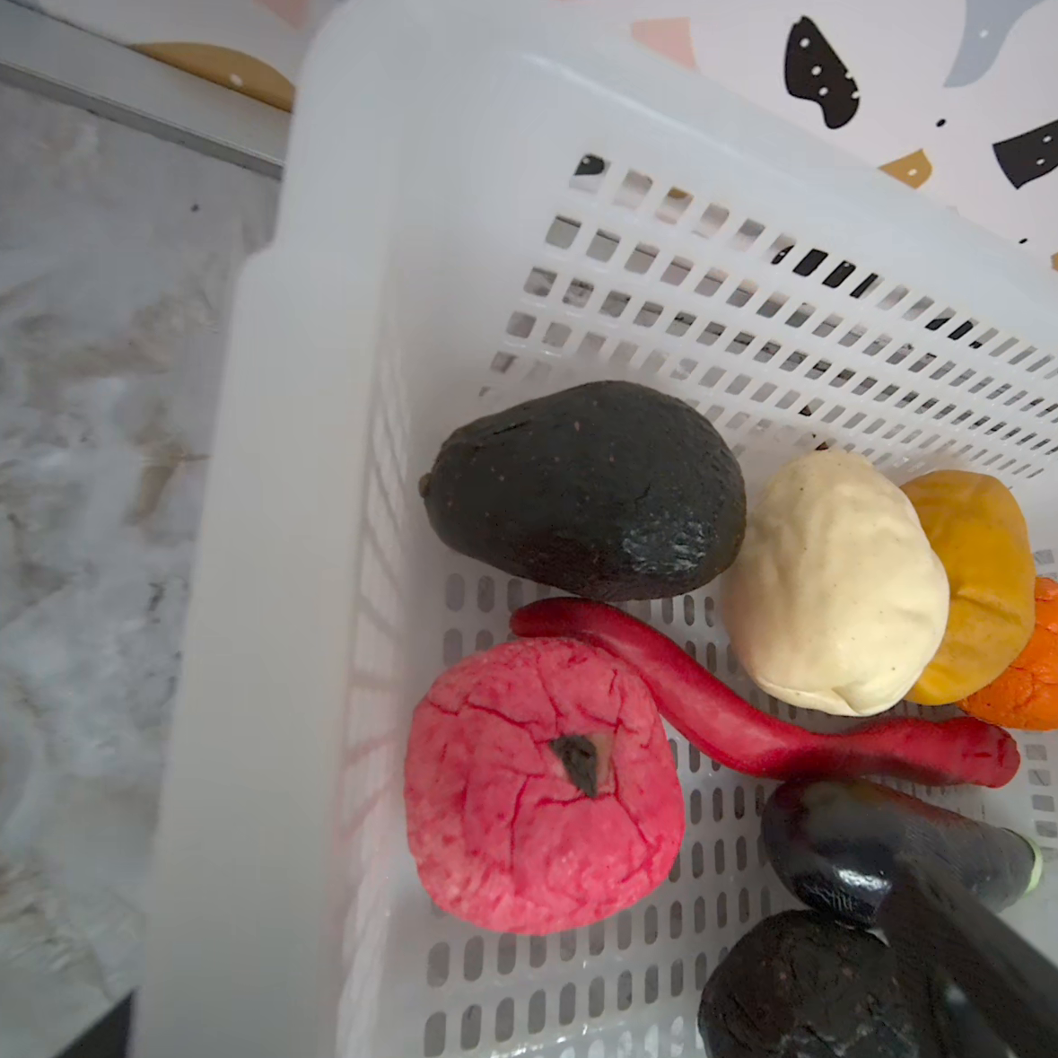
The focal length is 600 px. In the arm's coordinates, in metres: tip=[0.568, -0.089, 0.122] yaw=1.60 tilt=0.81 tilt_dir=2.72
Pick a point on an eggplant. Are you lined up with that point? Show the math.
Eggplant: pixel (841, 829)
Spot straight below the gripper: (531, 871)
Offset right in the picture ≈ 0.103 m
Offset up in the picture ≈ -0.003 m
Picture right, in the arm's axes = (cos(yaw), sin(yaw)) = (cos(1.60), sin(1.60)) = (-0.029, 1.000)
Picture up, in the arm's axes = (-sin(yaw), cos(yaw)) = (-1.000, -0.029)
Move = offset right × picture right + offset up × picture up = 0.103 × (-0.029, 1.000) + (-0.003) × (-1.000, -0.029) = (0.000, 0.103) m
Goal = tip + move = (0.568, -0.089) + (0.000, 0.103) = (0.568, 0.014) m
Length of the move = √(0.000² + 0.103²) = 0.103 m
Lined up (within 0.02 m)? 0.103 ≥ 0.02, so no
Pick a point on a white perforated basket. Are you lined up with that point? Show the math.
White perforated basket: pixel (739, 272)
Spot straight below the gripper: (531, 871)
Offset right in the picture ≈ 0.045 m
Offset up in the picture ≈ 0.127 m
Picture right, in the arm's axes = (cos(yaw), sin(yaw)) = (cos(1.60), sin(1.60)) = (-0.029, 1.000)
Picture up, in the arm's axes = (-sin(yaw), cos(yaw)) = (-1.000, -0.029)
Move = offset right × picture right + offset up × picture up = 0.045 × (-0.029, 1.000) + 0.127 × (-1.000, -0.029) = (-0.128, 0.041) m
Goal = tip + move = (0.568, -0.089) + (-0.128, 0.041) = (0.440, -0.048) m
Length of the move = √((-0.128)² + 0.041²) = 0.134 m
Lined up (within 0.02 m)? 0.134 ≥ 0.02, so no
